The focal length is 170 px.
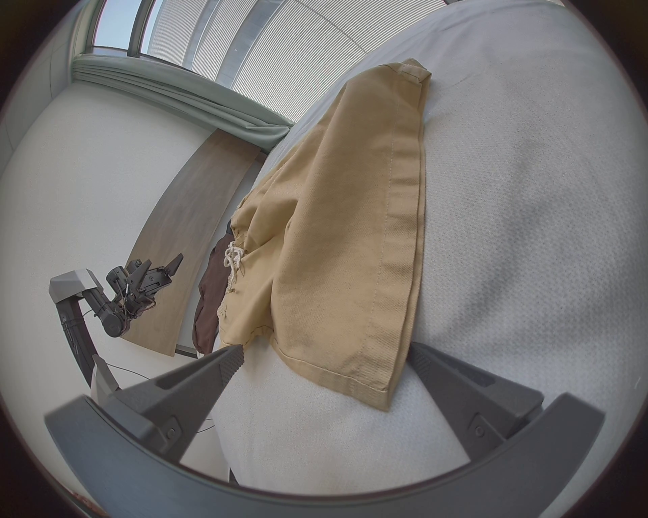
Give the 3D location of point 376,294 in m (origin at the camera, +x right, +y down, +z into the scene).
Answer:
(0.029, 0.019, 0.094)

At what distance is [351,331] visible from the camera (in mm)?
96

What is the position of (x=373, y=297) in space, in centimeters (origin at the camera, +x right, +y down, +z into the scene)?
(2.8, 2.1, 9.4)

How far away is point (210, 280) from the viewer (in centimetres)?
46.3

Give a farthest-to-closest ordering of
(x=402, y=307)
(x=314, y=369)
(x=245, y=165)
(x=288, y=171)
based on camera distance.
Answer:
(x=245, y=165) → (x=288, y=171) → (x=314, y=369) → (x=402, y=307)

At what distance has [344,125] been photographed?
100 mm

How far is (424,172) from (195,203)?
1.170m

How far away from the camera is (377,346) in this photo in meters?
0.080

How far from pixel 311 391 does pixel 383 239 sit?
0.355 feet

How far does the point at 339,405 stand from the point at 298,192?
0.499 feet

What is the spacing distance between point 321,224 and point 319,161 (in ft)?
0.142

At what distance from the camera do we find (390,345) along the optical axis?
7.5cm

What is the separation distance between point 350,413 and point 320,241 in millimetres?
105

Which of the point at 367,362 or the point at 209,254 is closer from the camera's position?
the point at 367,362

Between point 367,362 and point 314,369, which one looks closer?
point 367,362

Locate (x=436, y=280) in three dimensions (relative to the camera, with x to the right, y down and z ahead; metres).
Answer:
(0.051, 0.009, 0.070)

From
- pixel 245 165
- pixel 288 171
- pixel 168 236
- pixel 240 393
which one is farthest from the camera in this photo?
pixel 245 165

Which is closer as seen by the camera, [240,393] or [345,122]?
[345,122]

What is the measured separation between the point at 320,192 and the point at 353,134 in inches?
1.85

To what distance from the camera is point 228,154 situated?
1.046m

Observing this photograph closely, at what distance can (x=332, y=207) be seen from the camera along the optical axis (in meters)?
0.113

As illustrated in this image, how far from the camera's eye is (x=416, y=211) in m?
0.090

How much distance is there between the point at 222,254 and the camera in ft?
1.598
